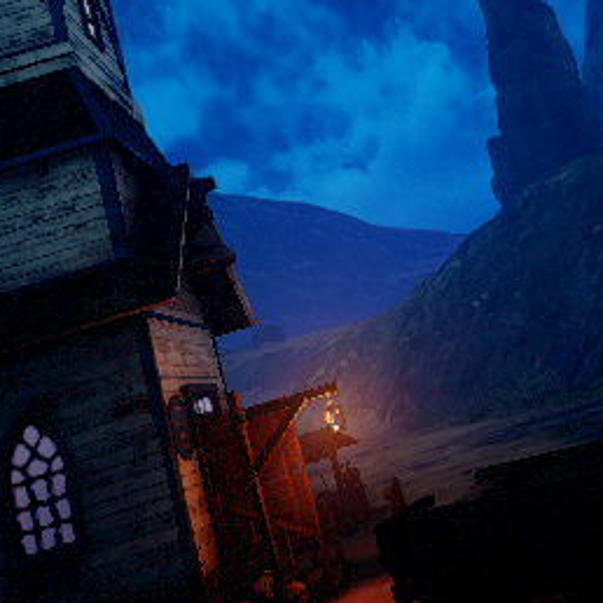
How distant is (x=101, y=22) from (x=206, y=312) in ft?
21.7

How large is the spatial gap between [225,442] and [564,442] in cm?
1095

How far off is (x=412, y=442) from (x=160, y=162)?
24212mm

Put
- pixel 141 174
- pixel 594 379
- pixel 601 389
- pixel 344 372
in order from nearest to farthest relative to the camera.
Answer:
pixel 141 174, pixel 601 389, pixel 594 379, pixel 344 372

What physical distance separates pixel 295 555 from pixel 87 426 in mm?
4265

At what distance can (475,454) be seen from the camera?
24.0 meters

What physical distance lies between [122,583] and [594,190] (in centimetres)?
4353

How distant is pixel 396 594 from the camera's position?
7.41m

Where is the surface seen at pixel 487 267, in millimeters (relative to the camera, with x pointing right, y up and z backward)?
(14024, 2587, -55175)

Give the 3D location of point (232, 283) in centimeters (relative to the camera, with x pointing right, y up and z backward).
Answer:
(-138, 44, -1609)

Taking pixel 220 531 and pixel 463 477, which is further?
pixel 463 477

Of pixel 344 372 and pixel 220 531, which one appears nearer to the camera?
pixel 220 531

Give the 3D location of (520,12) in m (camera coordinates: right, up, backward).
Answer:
(22.05, 29.10, -70.28)

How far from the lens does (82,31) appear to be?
14672mm

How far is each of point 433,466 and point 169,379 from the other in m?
14.1

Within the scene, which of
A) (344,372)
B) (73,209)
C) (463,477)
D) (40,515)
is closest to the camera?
(73,209)

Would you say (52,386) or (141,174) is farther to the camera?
(141,174)

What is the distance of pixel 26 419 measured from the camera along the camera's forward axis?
1234 centimetres

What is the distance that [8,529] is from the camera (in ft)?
40.1

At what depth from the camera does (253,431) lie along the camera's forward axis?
43.1 feet

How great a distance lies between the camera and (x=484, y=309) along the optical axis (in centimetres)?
5093

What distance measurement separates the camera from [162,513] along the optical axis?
11912 mm

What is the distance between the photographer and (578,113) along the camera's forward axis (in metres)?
66.1
